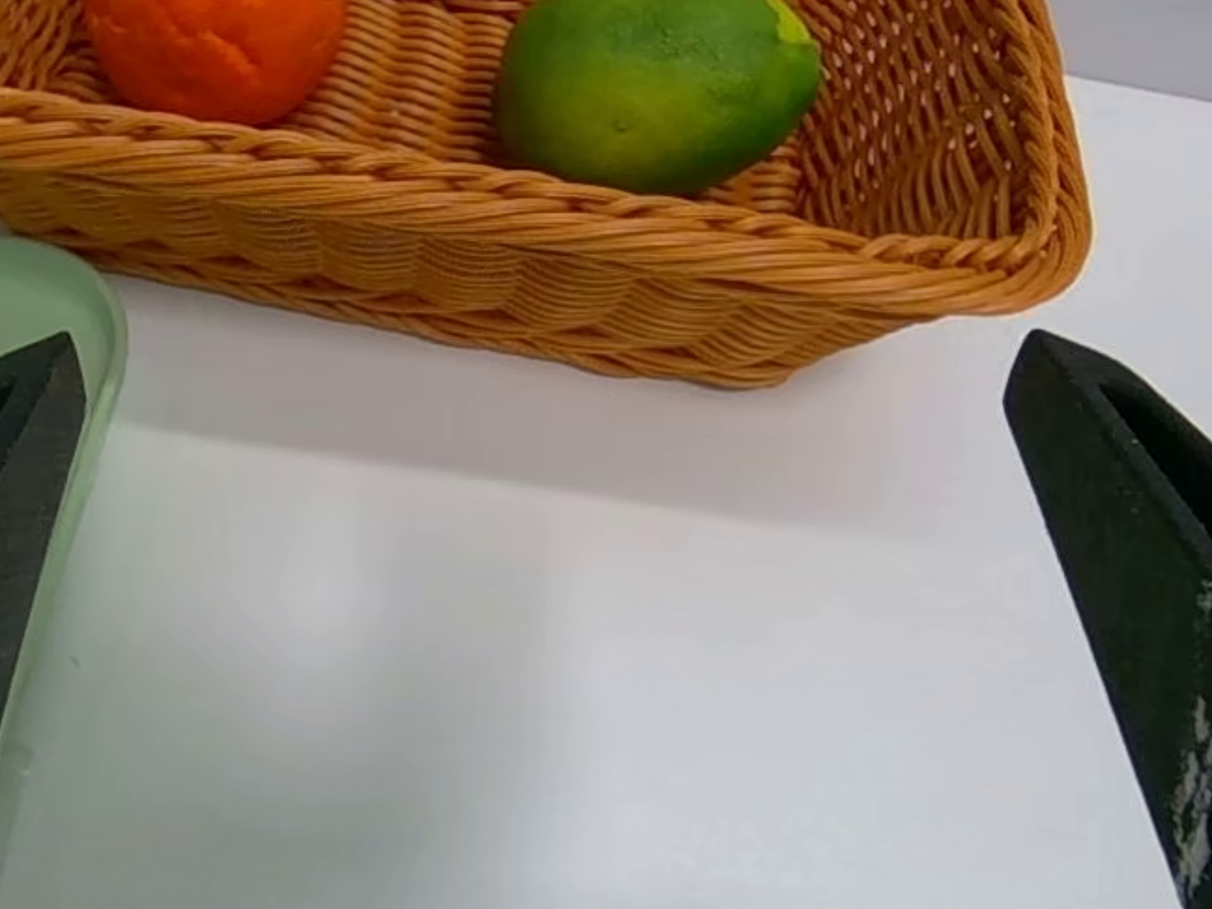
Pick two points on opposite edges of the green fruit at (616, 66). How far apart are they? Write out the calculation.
Physical size ≈ 8.2 cm
Opposite edges: (506, 47), (812, 102)
Size in pixels = √((812 − 506)² + (102 − 47)²) = 311 px
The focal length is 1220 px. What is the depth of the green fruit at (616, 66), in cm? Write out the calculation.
Depth = focal length × physical size ÷ size in pixels = 1220 × 8.2 ÷ 311 = 32.2 cm
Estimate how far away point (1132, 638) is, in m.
0.102
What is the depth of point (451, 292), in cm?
31.2
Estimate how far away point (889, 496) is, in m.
0.337
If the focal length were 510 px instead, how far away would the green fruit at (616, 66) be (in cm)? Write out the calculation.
Depth = focal length × physical size ÷ size in pixels = 510 × 8.2 ÷ 311 = 13.4 cm
